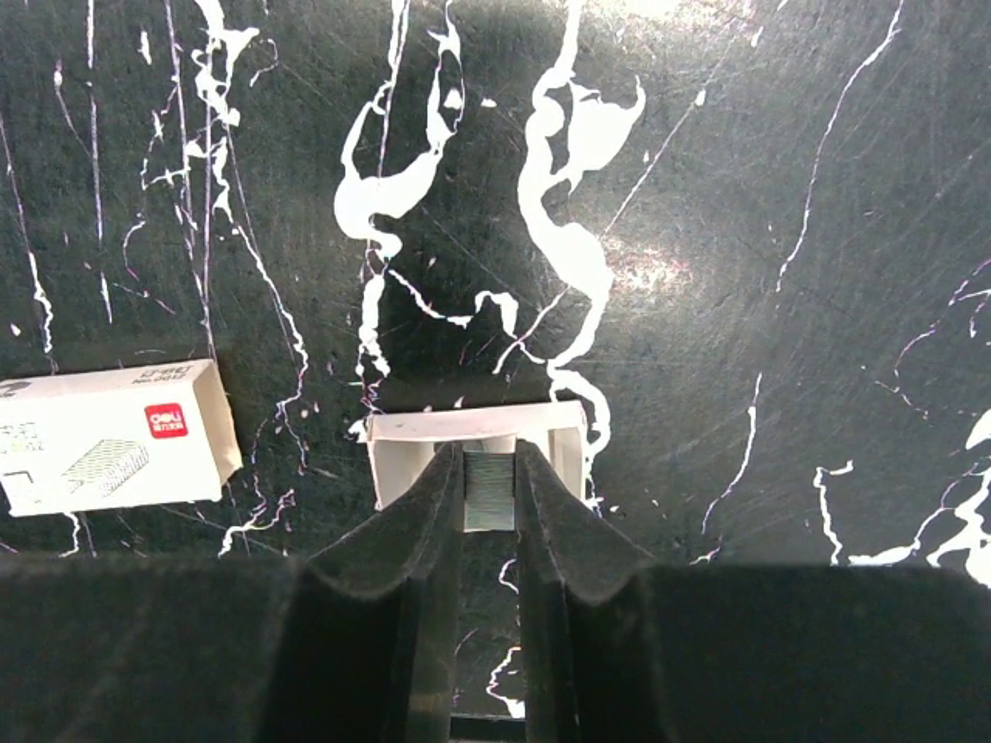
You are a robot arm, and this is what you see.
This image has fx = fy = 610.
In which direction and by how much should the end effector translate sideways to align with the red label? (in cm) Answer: left 7.4
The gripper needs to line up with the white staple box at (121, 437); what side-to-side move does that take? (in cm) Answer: left 8.5
